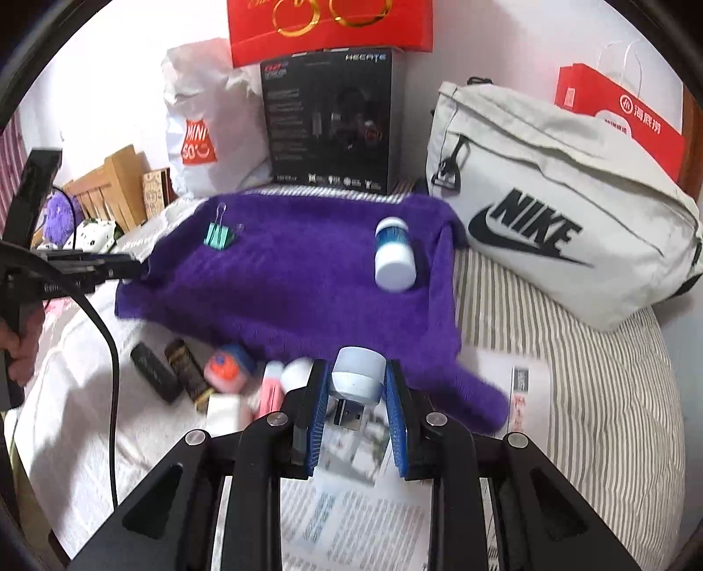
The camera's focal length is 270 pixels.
Q1. So how far away from us is the white charger plug seen at (226, 415) in this picture?
a. 0.067 m b. 0.031 m c. 0.313 m d. 0.145 m
A1. d. 0.145 m

Q2. Between the small white USB plug-in light seen at (357, 378) and the white roll seen at (297, 371), which is further from where the shot was taken?
a. the small white USB plug-in light b. the white roll
A2. b. the white roll

Q3. Of the dark gold-lettered tube seen at (187, 367) and pixel (531, 334), which lies nearer to the camera?
a. the dark gold-lettered tube seen at (187, 367) b. pixel (531, 334)
A3. a. the dark gold-lettered tube seen at (187, 367)

Q4. the camera and the pink tube seen at (273, 387) less than 0.12 m apart?
a. No b. Yes
A4. a. No

Q5. How far from the pink tube seen at (273, 387) is the small white USB plug-in light seen at (357, 378)?
a. 0.096 m b. 0.045 m c. 0.204 m
A5. a. 0.096 m

Q6. What's the distance between the pale grey Nike bag seen at (549, 211) and the white roll seen at (297, 371)?
a. 0.258 m b. 0.151 m c. 0.088 m d. 0.442 m
A6. a. 0.258 m

Q7. Check whether the distance from the camera to the black tube seen at (154, 374) exceeds 0.08 m.
a. Yes b. No
A7. a. Yes

